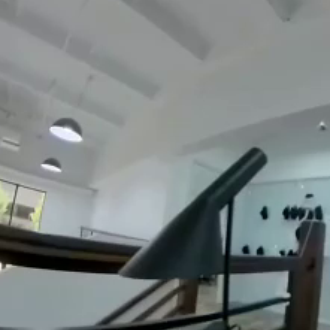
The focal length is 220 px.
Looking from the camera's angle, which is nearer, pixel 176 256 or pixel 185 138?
pixel 176 256

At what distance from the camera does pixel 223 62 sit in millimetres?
3106

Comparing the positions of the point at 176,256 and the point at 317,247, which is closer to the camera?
the point at 176,256

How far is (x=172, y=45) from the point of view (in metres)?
3.60

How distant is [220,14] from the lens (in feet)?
9.39

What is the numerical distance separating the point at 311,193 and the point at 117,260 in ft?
11.90

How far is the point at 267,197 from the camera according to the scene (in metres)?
3.91

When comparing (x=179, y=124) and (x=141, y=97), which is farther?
(x=141, y=97)

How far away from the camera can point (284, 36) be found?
224.0 cm

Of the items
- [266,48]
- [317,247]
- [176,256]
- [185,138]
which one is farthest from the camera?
[185,138]

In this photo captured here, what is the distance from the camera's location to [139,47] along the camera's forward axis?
380.0 centimetres

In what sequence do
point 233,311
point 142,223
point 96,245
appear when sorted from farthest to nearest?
point 142,223, point 233,311, point 96,245

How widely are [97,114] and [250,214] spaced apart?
3.78 meters

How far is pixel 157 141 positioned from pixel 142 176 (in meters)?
0.83

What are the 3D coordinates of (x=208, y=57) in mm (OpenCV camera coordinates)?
(530, -1648, 3503)

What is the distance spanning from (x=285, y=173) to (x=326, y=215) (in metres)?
1.10

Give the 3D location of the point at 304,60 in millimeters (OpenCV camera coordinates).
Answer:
(1156, -1059, 1826)

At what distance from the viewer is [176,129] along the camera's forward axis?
340.3 cm

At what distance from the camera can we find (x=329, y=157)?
3092 mm

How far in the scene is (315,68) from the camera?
1.66 metres

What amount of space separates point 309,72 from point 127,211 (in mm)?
3737

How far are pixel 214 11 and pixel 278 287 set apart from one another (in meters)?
4.05

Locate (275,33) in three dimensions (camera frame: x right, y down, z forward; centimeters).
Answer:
(110.5, -163.3, 240.8)
